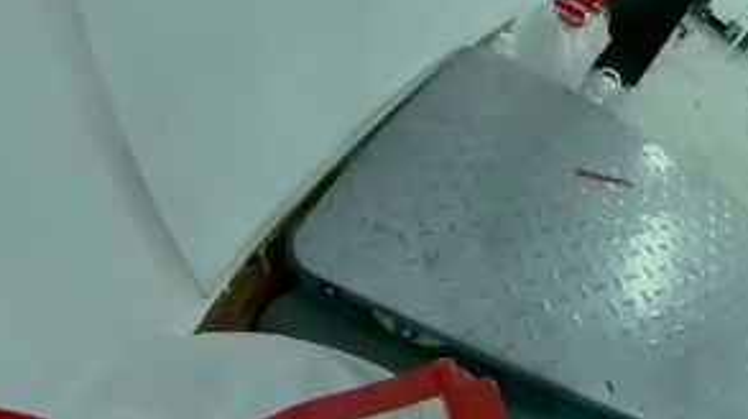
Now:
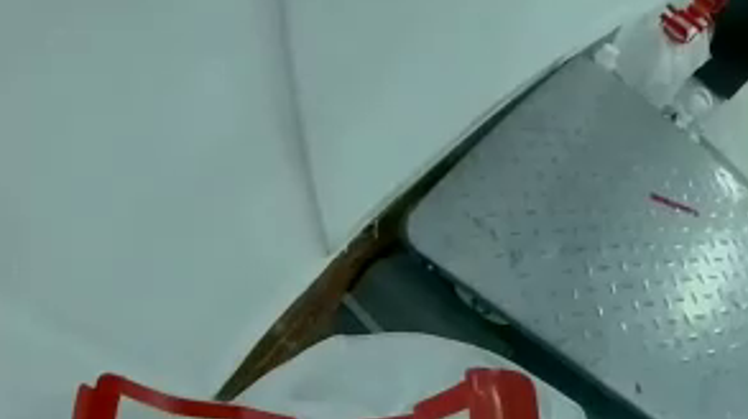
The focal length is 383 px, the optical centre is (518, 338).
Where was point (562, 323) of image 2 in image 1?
[503, 327]
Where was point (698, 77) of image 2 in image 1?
[601, 63]
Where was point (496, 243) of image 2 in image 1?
[406, 249]
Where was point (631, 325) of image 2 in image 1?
[585, 315]
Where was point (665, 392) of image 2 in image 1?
[640, 384]
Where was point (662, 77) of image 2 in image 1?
[566, 64]
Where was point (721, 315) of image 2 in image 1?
[681, 286]
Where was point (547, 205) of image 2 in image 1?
[460, 197]
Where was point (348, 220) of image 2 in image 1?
[222, 255]
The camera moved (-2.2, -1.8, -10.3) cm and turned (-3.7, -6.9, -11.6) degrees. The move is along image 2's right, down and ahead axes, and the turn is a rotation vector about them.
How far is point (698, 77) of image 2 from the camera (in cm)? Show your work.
In image 1: (601, 63)
Lens distortion: too large to triangulate
Depth by eye: about 184.0 cm
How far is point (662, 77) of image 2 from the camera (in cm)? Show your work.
In image 1: (566, 64)
Lens distortion: too large to triangulate
Depth by eye: about 106.0 cm
